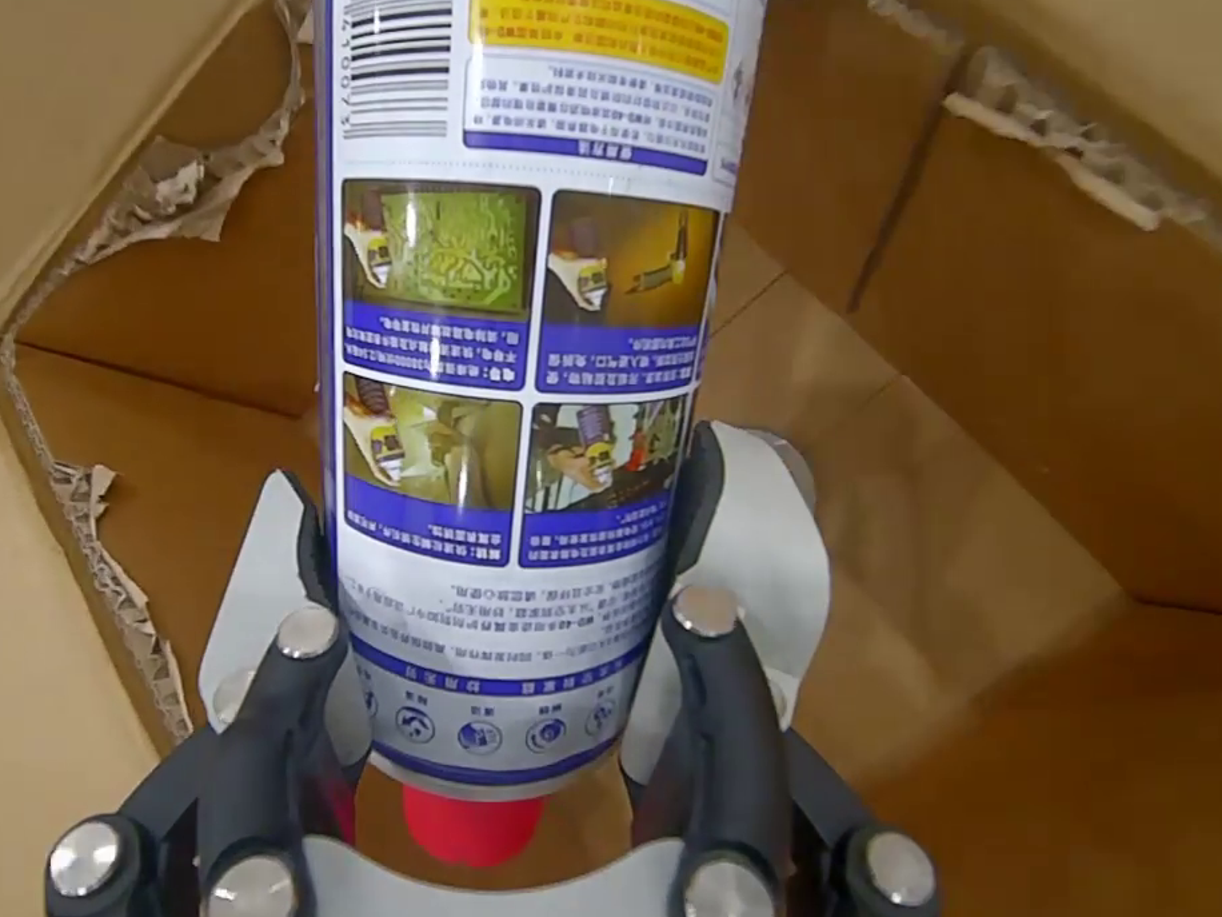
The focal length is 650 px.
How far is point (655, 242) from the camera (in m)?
0.079
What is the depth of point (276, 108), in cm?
18.0
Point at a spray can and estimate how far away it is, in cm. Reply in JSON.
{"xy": [536, 135], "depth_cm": 7.1}
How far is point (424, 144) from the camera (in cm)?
7.3
